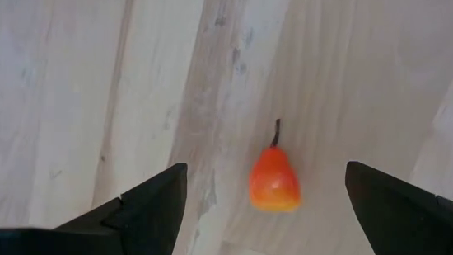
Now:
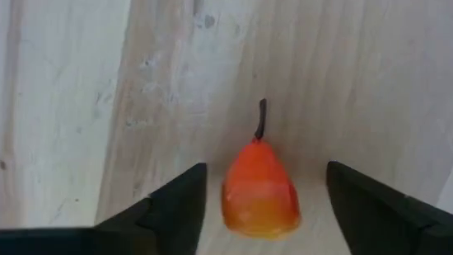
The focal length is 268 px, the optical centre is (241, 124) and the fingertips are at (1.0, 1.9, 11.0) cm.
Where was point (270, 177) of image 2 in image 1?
[281, 171]
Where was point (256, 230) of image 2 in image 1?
[271, 205]
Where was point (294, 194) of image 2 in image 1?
[296, 183]
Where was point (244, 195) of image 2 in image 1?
[263, 181]
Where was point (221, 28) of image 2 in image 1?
[251, 72]
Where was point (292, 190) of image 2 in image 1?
[295, 180]
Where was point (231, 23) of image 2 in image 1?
[258, 68]
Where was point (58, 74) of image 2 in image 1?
[143, 99]
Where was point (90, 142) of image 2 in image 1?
[160, 145]
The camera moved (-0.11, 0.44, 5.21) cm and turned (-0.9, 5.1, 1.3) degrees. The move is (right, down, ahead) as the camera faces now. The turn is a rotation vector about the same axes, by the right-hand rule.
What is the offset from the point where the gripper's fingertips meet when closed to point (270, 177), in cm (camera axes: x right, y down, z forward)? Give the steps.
Match in image 1: (281, 171)
Lens distortion: small
Corrected for the turn = (281, 171) rotated by (0.9, -5.1, -1.3) degrees = (258, 166)
Parallax in x = 258 - 270 = -12 px
Pixels from centre = 258 - 241 = 17 px
Depth = (focal length * move right - pixels from centre * move ahead) / parallax = (268 * (-0.11) - 17 * 5.21) / (-12) = (-29.48 - 88.57) / (-12) = -118.05 / (-12) = 9.8 cm
Right of the camera = (x - centre x) * depth / focal length = (270 - 241) * 9.8 / 268 = 1.1 cm
Down from the camera = (y - centre y) * depth / focal length = (177 - 124) * 9.8 / 268 = 1.9 cm
From the fingertips = (right, down, depth) - fingertips = (1.1, 1.9, 9.8) - (1.0, 1.9, 11.0) = (0.1, 0.0, -1.2) cm
Would closing now pinch that exact spot? yes
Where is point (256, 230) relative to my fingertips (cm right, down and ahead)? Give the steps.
Match in image 1: (271, 205)
Lens distortion: small
Corrected for the turn = (271, 205) rotated by (0.9, -5.1, -1.3) degrees = (249, 200)
Parallax in y = 200 - 230 = -30 px
Pixels from centre = 200 - 124 = 76 px
Depth = (focal length * move down - pixels from centre * move ahead) / parallax = (268 * 0.44 - 76 * 5.21) / (-30) = (117.92 - 395.96) / (-30) = -278.04 / (-30) = 9.3 cm
Right of the camera = (x - centre x) * depth / focal length = (256 - 241) * 9.3 / 268 = 0.5 cm
Down from the camera = (y - centre y) * depth / focal length = (230 - 124) * 9.3 / 268 = 3.7 cm
From the fingertips = (right, down, depth) - fingertips = (0.5, 3.7, 9.3) - (1.0, 1.9, 11.0) = (-0.5, 1.8, -1.7) cm
Would closing now pinch that exact spot? maybe
